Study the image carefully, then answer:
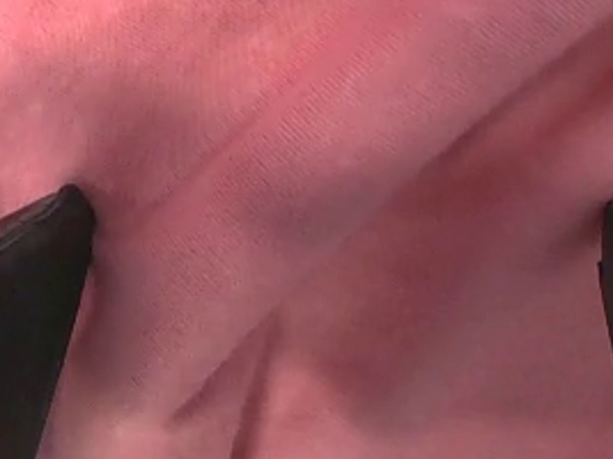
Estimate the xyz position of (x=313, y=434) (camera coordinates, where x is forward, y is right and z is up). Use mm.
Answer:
(170, 2, -37)

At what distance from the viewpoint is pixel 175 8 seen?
0.138 metres

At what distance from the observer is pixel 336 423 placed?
16.8 cm

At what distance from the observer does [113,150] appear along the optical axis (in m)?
0.147

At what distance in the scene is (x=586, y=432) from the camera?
0.165 m

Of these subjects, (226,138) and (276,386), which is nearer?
(226,138)

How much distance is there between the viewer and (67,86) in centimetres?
14.2

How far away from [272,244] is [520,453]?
64 mm

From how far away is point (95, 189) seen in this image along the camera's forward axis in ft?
0.492

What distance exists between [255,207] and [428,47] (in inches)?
1.46

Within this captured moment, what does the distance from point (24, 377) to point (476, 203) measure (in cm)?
7.4

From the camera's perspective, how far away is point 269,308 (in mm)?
156

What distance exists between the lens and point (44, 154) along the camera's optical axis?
0.484ft

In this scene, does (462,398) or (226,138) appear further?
(462,398)

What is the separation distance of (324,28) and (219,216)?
1.35 inches

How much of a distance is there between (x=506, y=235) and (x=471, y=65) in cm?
3.2

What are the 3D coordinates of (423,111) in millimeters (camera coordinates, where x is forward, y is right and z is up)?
(137, 18, 18)

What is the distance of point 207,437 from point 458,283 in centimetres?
5.3

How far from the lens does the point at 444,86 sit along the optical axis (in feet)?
0.444

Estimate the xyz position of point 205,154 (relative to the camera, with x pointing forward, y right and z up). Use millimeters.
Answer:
(145, -16, 12)

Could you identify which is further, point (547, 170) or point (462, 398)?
point (462, 398)
